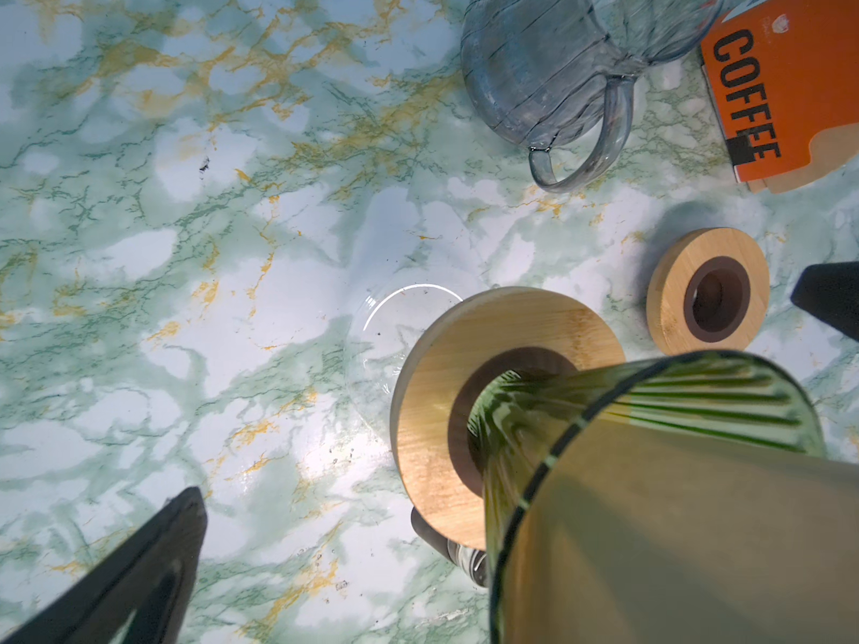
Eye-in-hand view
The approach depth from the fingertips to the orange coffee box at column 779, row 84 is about 0.206 m.
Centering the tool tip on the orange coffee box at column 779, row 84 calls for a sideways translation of 0.268 m to the right.
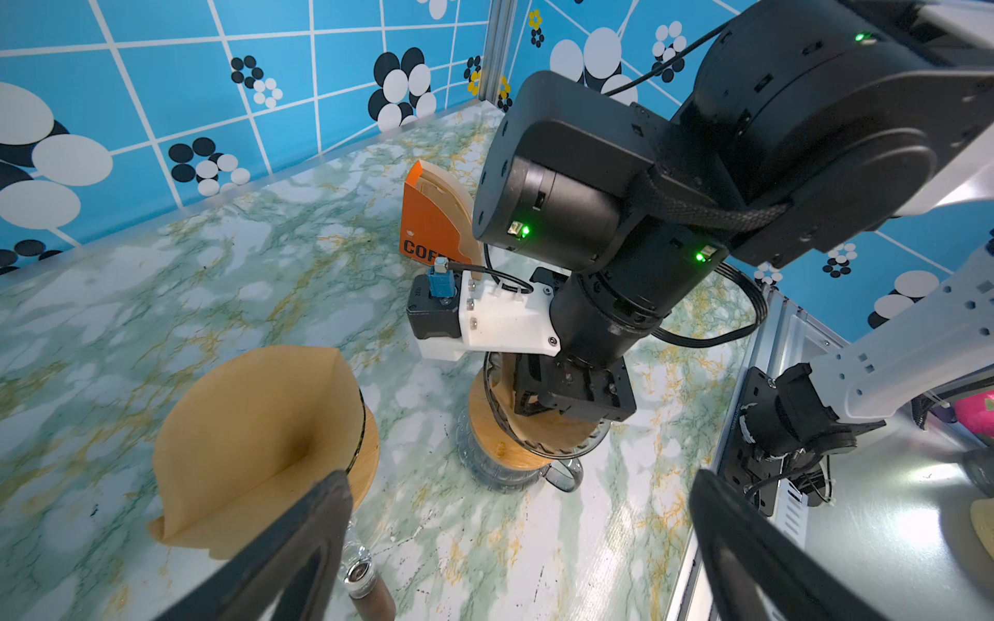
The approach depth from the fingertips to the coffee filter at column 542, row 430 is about 0.115 m.
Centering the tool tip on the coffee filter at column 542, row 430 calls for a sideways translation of 0.020 m to the right.
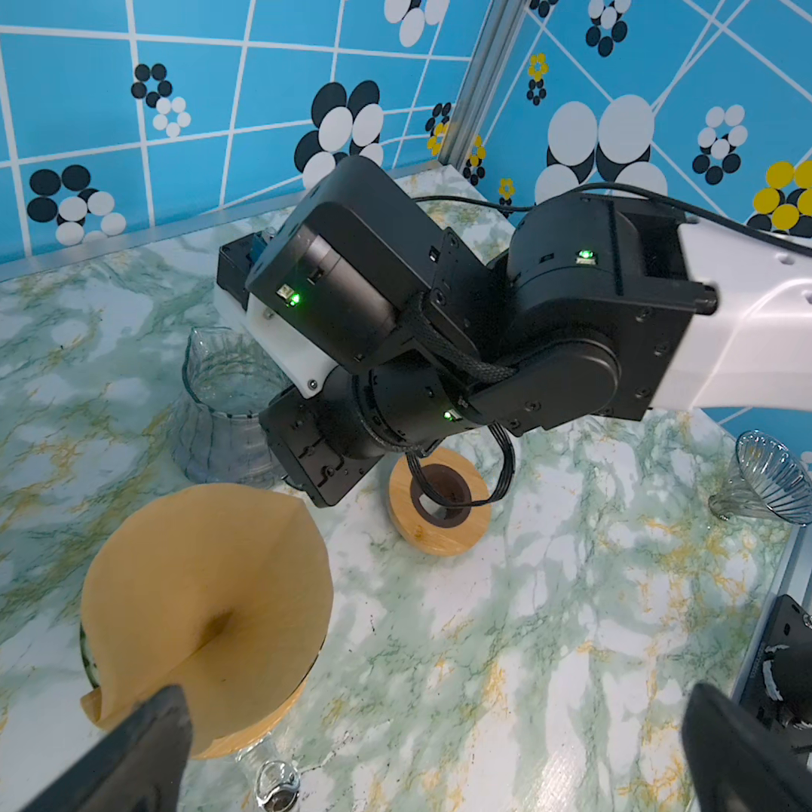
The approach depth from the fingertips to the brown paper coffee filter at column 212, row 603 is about 0.129 m.
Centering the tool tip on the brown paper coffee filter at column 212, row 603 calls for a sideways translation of 0.109 m to the left.
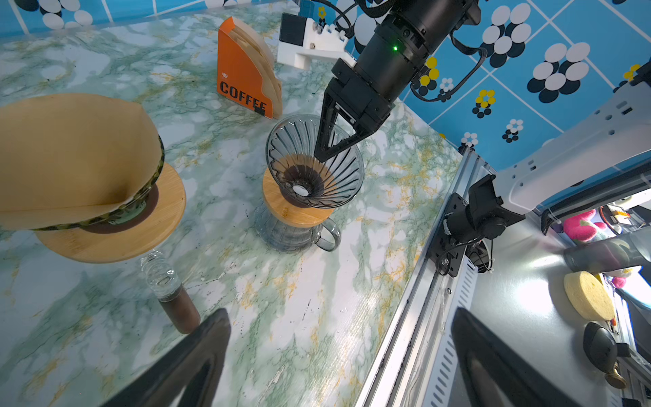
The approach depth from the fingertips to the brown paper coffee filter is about 0.105 m.
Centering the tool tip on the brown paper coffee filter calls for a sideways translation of 0.201 m to the left.
